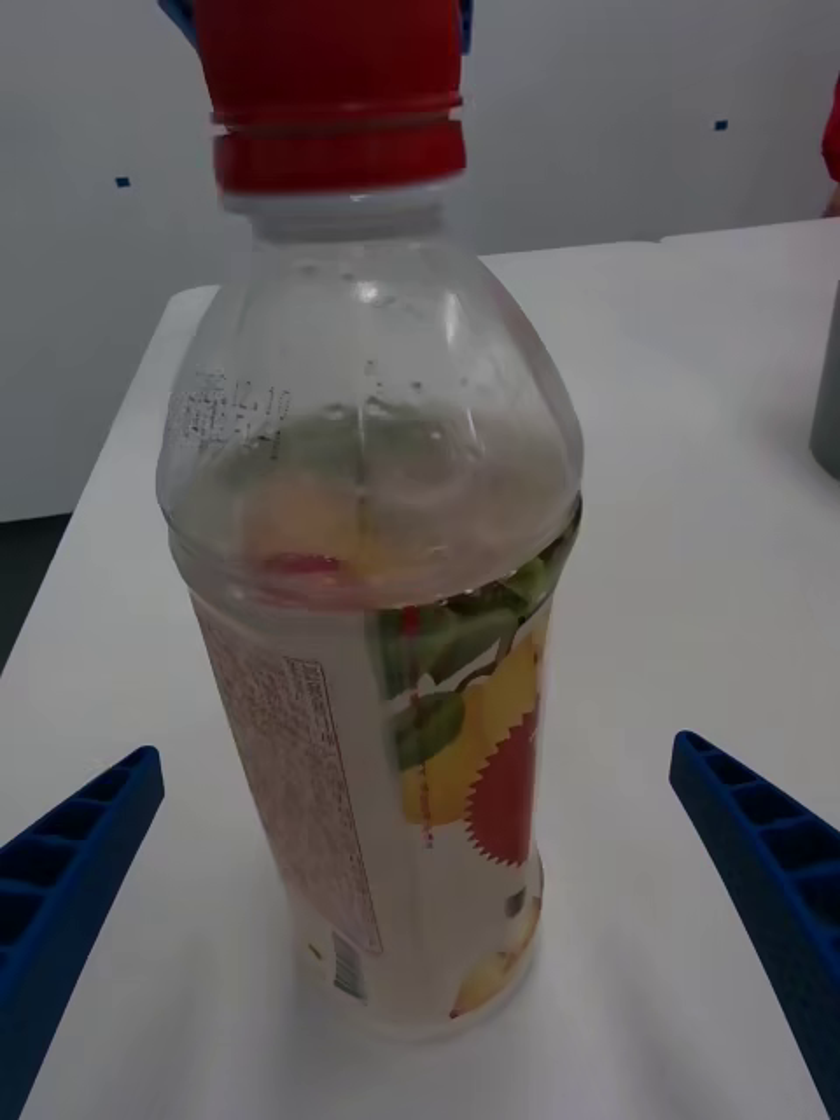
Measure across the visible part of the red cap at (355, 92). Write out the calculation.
True size ~ 2.8 cm
Edges: (213, 97), (459, 89)
Size in pixels = sqrt((459 - 213)**2 + (97 - 89)**2) = 246 px
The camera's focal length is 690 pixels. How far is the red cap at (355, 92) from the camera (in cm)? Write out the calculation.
Distance from the camera = focal length * true size / size in pixels = 690 * 2.8 / 246 = 7.9 cm
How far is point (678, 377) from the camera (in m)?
0.506
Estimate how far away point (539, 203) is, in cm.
136.1
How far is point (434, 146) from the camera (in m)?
0.078
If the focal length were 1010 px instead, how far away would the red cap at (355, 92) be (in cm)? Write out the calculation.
Distance from the camera = focal length * true size / size in pixels = 1010 * 2.8 / 246 = 11.5 cm
